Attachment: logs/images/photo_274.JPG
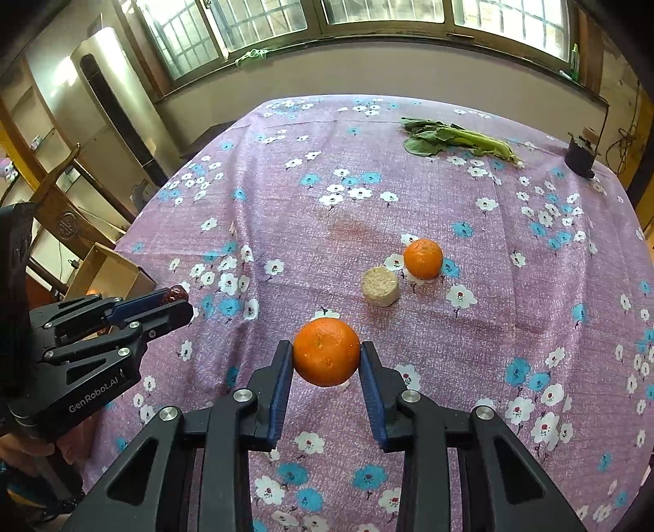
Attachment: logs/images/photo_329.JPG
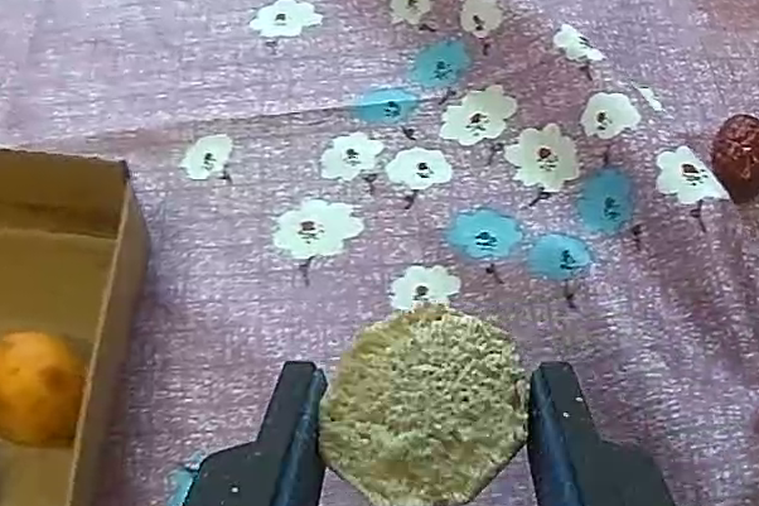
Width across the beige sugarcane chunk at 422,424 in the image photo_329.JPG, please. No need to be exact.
Just about 3 cm.
